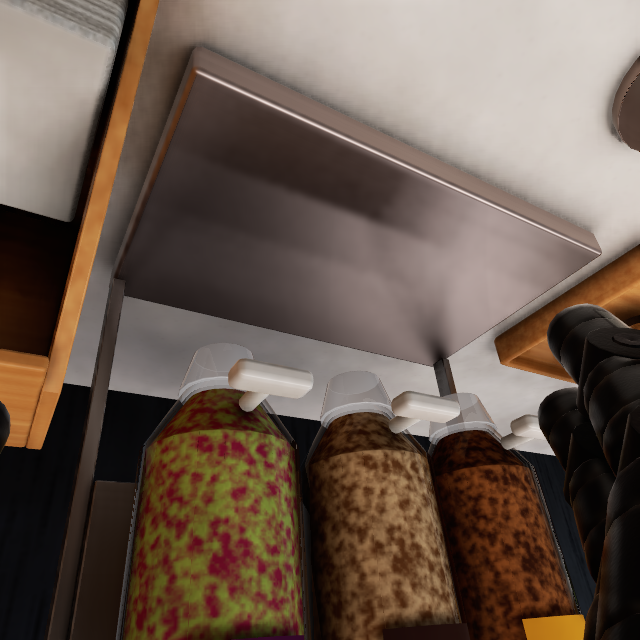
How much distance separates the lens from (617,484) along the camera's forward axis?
0.069 m

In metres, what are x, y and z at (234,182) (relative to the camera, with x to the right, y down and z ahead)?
(-0.066, -0.106, 0.393)

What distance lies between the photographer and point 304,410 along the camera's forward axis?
84.7 cm

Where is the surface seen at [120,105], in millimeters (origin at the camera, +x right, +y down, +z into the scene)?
(-91, -98, 233)

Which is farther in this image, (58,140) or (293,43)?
(293,43)

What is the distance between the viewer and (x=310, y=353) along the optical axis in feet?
2.256

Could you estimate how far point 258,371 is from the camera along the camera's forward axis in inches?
11.84

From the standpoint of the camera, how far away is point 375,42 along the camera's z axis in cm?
34.1

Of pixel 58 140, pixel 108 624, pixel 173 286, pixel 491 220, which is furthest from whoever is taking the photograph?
pixel 173 286

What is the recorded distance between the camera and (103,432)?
72.40 inches

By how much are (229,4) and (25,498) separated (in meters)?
1.746

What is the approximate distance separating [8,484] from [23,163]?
1699mm

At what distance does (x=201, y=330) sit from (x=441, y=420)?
342 millimetres

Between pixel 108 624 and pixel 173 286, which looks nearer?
pixel 108 624

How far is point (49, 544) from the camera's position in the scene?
158.5 centimetres

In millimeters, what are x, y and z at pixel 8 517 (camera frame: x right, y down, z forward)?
(-961, 609, 1568)

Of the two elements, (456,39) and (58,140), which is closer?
(58,140)

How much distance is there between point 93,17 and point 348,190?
0.746ft

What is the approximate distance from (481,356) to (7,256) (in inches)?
23.66

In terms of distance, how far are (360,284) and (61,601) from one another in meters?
0.355

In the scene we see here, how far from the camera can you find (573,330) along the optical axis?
0.377 feet

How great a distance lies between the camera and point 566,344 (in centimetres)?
11.5

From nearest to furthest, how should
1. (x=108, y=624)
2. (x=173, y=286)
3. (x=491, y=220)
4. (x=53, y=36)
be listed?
(x=53, y=36) < (x=108, y=624) < (x=491, y=220) < (x=173, y=286)
